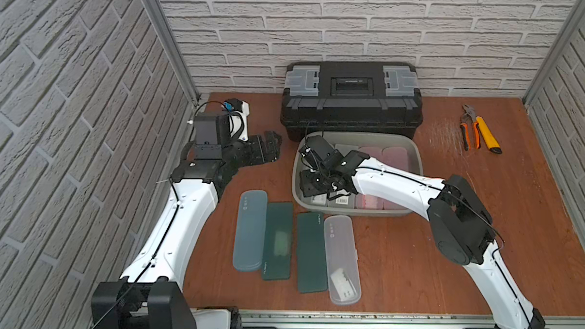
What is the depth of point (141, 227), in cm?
97.0
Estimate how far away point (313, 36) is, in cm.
108.5
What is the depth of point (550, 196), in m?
1.000
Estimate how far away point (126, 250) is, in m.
0.907
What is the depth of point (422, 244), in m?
0.907
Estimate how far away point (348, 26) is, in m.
1.063
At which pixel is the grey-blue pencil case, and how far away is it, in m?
(250, 232), 0.906 m
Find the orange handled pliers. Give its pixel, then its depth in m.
(470, 114), 1.185 m
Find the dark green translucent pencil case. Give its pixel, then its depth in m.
(276, 260), 0.863 m
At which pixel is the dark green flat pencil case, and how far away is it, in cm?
(312, 260), 86.5 cm
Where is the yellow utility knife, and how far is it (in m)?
(493, 146), 1.091 m
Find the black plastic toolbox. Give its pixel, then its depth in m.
(324, 97), 0.987 m
